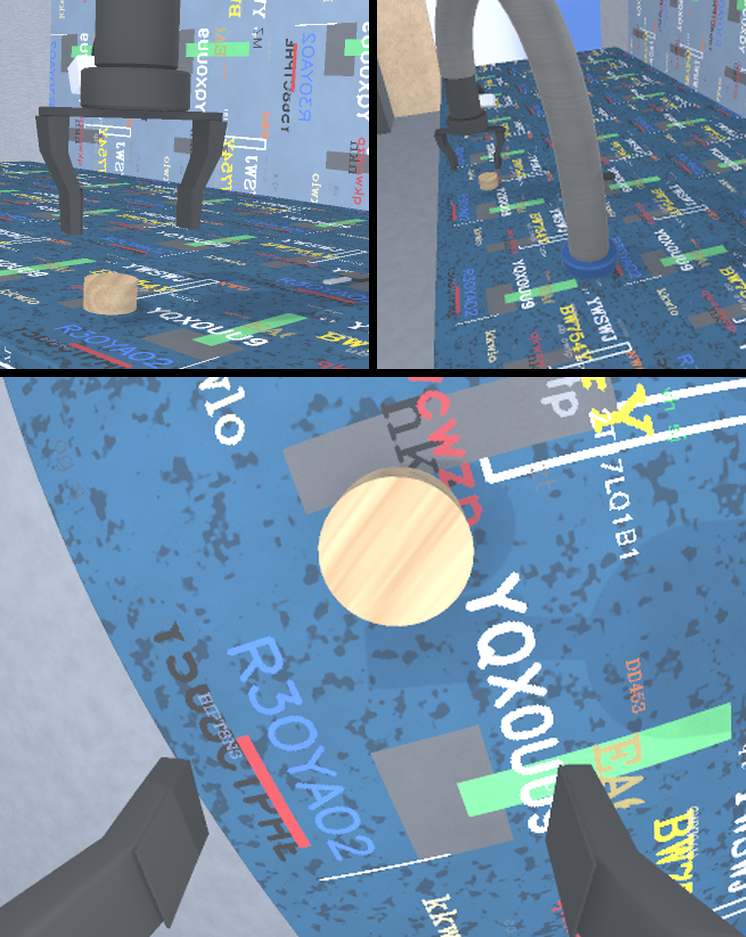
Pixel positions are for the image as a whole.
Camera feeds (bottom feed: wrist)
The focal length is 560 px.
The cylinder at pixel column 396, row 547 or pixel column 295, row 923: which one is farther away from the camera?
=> The more distant is pixel column 295, row 923.
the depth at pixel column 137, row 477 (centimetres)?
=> About 15.7 cm.
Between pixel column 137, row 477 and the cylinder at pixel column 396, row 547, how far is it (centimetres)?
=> It's about 8.6 cm.
